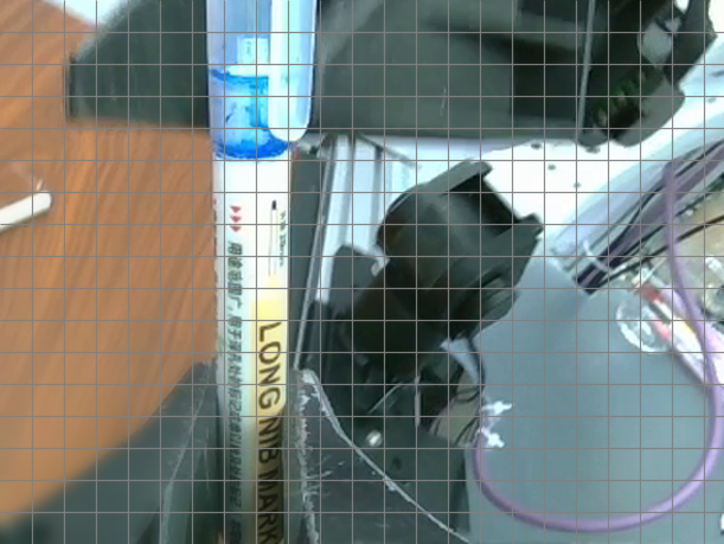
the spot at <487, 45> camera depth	6.3 inches
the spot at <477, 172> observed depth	17.9 inches
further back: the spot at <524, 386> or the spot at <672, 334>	the spot at <672, 334>
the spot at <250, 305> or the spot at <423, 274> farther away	the spot at <423, 274>
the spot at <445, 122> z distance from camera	5.9 inches
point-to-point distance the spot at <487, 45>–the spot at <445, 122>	0.9 inches
